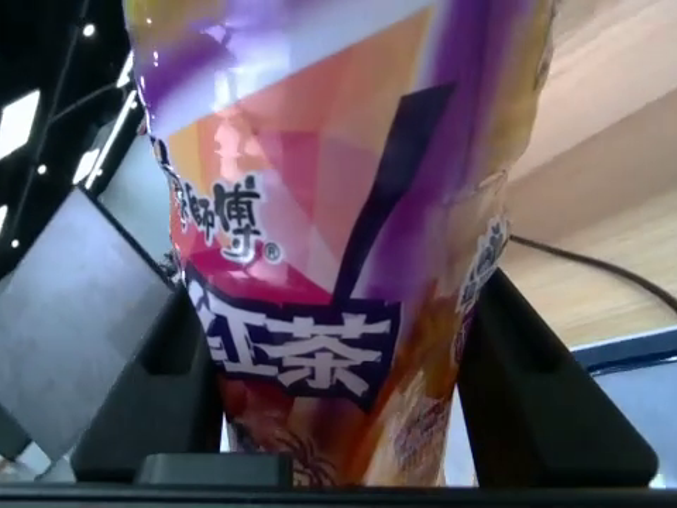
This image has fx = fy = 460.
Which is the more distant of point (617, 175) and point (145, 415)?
point (617, 175)
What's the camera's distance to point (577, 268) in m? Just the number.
0.369
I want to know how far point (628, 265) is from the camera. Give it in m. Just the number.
0.336
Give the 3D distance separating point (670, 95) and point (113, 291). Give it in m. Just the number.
0.739
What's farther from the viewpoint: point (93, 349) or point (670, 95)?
point (93, 349)
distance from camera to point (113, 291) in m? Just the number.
0.715
